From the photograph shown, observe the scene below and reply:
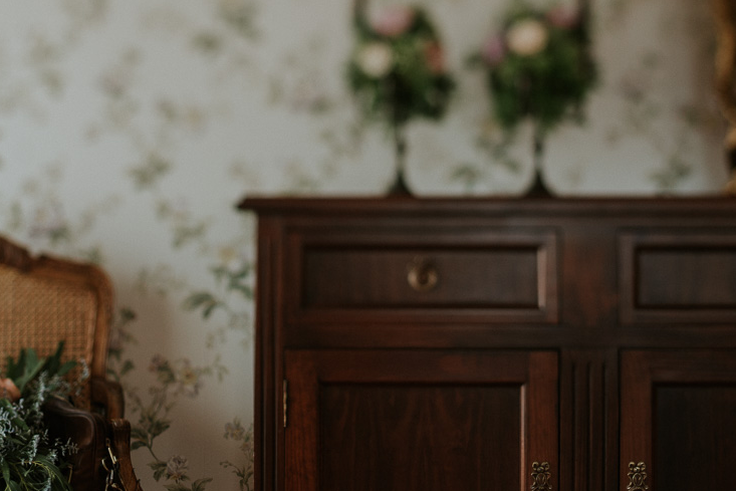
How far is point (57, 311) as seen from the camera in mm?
1882

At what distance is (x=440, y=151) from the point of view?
211 centimetres

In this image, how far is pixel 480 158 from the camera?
6.93ft

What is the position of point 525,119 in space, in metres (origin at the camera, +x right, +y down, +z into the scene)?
(0.42, -0.33, 2.10)

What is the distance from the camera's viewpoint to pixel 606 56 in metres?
2.14

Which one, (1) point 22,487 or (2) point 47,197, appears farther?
(2) point 47,197

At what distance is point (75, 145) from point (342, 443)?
1.12 metres

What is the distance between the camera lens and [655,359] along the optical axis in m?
1.58

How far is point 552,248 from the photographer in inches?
62.5

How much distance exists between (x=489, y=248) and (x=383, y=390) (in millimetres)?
364

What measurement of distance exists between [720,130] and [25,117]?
1870 millimetres

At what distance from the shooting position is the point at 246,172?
6.84 feet

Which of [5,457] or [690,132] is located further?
[690,132]

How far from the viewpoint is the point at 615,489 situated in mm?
1559

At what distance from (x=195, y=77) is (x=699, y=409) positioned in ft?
4.85

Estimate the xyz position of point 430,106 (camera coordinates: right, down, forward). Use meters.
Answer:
(0.16, -0.36, 2.07)

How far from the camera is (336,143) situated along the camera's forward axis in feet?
6.91

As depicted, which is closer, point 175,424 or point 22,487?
point 22,487

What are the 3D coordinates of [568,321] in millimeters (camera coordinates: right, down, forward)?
(410, 157, 1582)

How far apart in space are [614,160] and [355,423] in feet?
3.49

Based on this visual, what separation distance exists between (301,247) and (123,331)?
74cm
